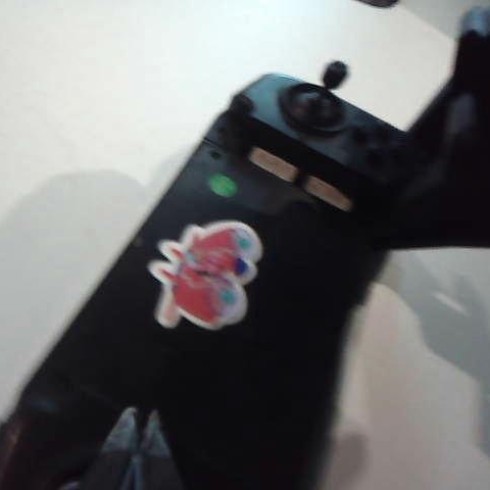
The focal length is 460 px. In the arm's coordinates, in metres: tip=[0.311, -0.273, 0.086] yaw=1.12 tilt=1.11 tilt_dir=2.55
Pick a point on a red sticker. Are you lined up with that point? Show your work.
Red sticker: pixel (207, 274)
Spot straight below the gripper: (103, 470)
Error right in the image ≈ 0.024 m
Error up in the image ≈ 0.056 m
Image right, in the arm's axes = (cos(yaw), sin(yaw)) = (cos(1.12), sin(1.12)) = (0.436, 0.900)
Image up, in the arm's axes = (-sin(yaw), cos(yaw)) = (-0.900, 0.436)
Move = error right × image right + error up × image up = 0.024 × (0.436, 0.900) + 0.056 × (-0.900, 0.436) = (-0.040, 0.046) m
Goal = tip + move = (0.311, -0.273) + (-0.040, 0.046) = (0.271, -0.227) m
Distance to move = √((-0.040)² + 0.046²) = 0.061 m
Lined up (within 0.02 m)? 0.061 ≥ 0.02, so no
